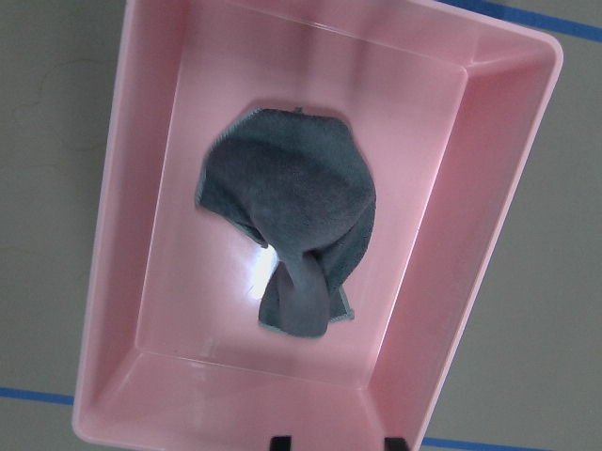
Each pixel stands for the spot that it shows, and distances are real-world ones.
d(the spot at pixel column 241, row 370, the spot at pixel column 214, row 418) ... 56mm
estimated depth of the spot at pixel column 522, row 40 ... 257mm
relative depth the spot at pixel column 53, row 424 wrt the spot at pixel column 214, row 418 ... 58mm
